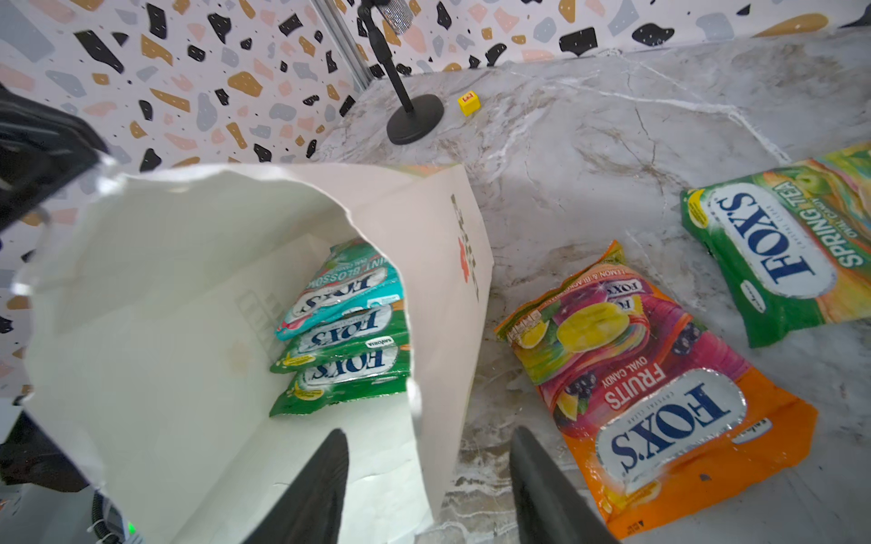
Suppose the orange-pink pouch at [659, 387] and the teal pouch at [344, 287] swapped positions. From the camera's view, which side of the teal pouch at [344, 287] would the orange-pink pouch at [659, 387] sit on, left or right? -> Left.
To give the teal pouch at [344, 287] more sideways clearance from the orange-pink pouch at [659, 387], which way should the teal pouch at [344, 287] be slid in the image, right or left? -> Left.
